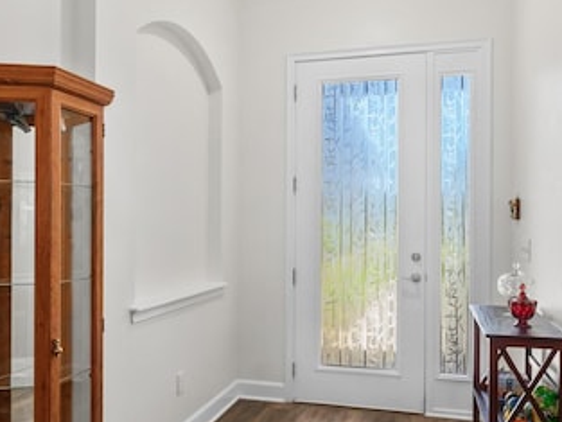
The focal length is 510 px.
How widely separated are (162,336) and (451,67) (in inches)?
102

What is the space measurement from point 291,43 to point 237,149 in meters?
0.88

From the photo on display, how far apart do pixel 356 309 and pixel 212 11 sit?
2295 millimetres

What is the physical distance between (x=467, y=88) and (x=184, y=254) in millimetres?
2226

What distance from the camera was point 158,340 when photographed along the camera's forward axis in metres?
2.79

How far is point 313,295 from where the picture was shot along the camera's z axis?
374cm

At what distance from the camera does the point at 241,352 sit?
3.87 meters

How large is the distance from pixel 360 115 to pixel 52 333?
8.55ft

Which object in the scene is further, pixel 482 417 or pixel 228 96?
pixel 228 96

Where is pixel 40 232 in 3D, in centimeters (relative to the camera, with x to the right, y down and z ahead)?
(-79, 7, 173)

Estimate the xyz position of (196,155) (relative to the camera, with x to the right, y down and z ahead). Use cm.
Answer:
(-56, -37, 349)

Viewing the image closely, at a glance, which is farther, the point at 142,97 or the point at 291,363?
the point at 291,363

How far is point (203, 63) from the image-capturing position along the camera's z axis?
11.4 ft

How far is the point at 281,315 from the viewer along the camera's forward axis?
379 centimetres

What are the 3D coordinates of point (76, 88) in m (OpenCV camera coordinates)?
(-0.71, -0.42, 1.84)

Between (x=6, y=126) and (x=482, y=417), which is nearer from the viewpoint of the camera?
(x=6, y=126)

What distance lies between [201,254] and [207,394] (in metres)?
0.94

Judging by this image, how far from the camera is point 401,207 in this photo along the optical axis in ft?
11.7

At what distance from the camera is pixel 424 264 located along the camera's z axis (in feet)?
11.5

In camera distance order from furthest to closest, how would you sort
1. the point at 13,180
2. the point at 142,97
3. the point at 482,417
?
the point at 142,97, the point at 482,417, the point at 13,180

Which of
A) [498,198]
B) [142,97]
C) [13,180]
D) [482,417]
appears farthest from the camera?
[498,198]

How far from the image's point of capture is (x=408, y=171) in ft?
11.7

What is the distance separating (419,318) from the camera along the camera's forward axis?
11.5 feet
